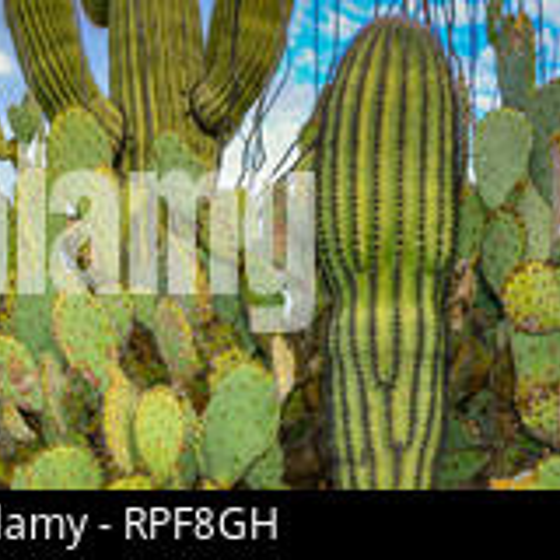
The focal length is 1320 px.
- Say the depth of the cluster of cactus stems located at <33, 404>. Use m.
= 3.99
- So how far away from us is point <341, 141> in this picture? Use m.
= 3.53
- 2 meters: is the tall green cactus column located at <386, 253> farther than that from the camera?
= Yes
